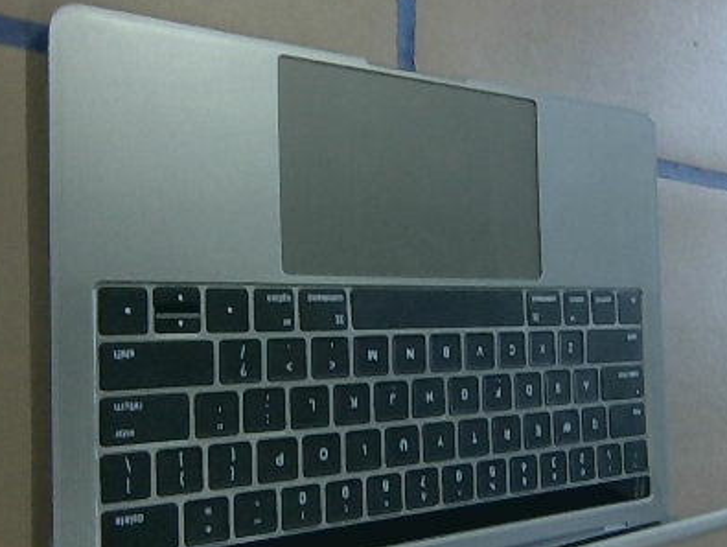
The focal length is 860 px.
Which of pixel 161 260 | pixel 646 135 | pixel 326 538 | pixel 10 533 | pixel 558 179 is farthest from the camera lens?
pixel 646 135

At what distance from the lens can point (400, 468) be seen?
352mm

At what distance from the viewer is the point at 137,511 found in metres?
0.292

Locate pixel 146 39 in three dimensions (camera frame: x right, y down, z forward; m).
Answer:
(-0.076, -0.082, 0.307)

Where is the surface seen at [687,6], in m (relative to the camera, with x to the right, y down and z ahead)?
(0.185, -0.153, 0.491)

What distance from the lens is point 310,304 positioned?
33.4 centimetres

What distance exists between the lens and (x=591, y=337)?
416mm

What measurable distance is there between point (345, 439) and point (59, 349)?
11.5 centimetres

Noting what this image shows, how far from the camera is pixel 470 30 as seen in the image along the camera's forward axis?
401mm

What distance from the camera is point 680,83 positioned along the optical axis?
482mm

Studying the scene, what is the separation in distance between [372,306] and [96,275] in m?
0.111

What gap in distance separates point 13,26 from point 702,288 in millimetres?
371

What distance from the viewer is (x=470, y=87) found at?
38.8cm

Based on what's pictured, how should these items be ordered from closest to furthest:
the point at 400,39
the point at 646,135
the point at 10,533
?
the point at 10,533
the point at 400,39
the point at 646,135

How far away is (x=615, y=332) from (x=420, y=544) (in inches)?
5.96

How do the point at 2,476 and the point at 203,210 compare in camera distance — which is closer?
the point at 2,476

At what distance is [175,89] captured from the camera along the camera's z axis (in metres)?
0.312

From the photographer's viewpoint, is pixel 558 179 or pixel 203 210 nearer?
pixel 203 210

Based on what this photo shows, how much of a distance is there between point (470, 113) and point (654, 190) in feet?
0.416

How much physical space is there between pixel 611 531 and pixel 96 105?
305mm

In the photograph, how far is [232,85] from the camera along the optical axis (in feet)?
1.064

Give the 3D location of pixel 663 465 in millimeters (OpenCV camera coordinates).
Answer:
(156, 99, 437)

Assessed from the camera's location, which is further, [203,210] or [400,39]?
[400,39]
